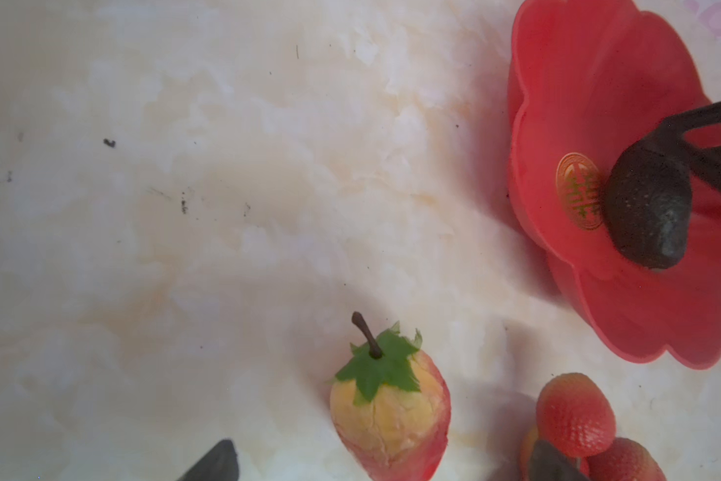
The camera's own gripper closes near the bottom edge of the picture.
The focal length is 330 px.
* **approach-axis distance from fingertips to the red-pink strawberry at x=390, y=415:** 2.9 centimetres.
